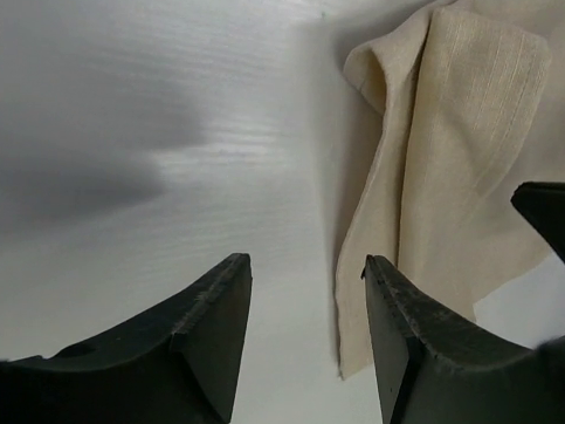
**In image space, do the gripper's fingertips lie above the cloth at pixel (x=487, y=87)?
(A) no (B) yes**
(A)

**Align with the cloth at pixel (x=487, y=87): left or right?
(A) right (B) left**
(A)

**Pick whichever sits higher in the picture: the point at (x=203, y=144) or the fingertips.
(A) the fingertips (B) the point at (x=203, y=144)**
(B)

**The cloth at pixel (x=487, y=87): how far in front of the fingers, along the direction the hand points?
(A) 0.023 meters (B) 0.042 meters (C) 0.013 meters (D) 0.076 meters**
(D)

